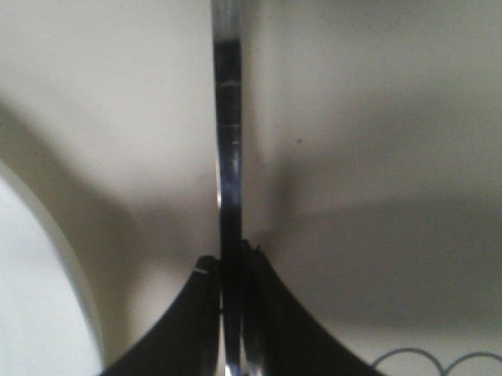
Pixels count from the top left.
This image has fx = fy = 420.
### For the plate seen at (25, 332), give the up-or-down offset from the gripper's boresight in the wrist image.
29 millimetres down.

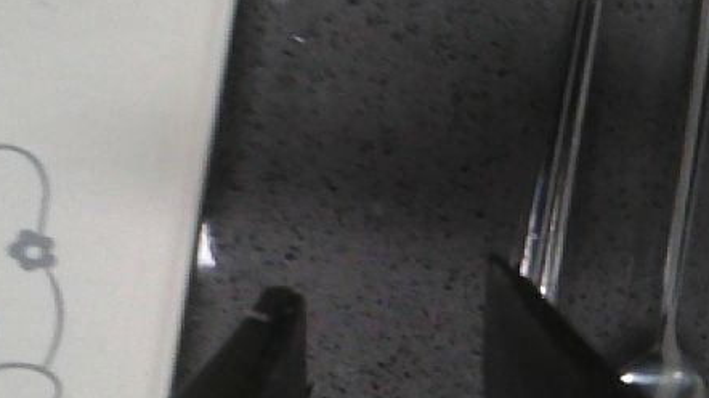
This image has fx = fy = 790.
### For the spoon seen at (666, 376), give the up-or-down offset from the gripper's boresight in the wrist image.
84 millimetres down.

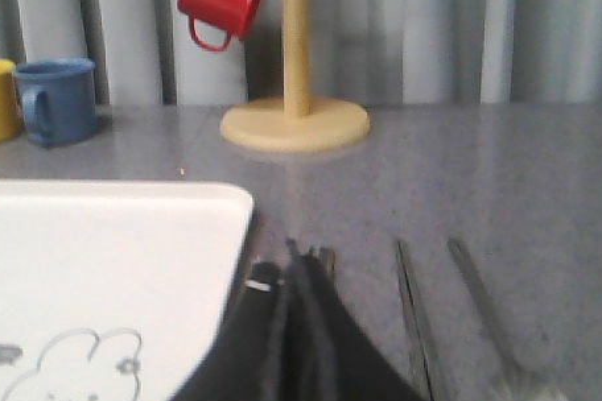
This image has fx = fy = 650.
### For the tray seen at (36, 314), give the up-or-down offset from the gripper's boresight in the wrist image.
144 millimetres down.

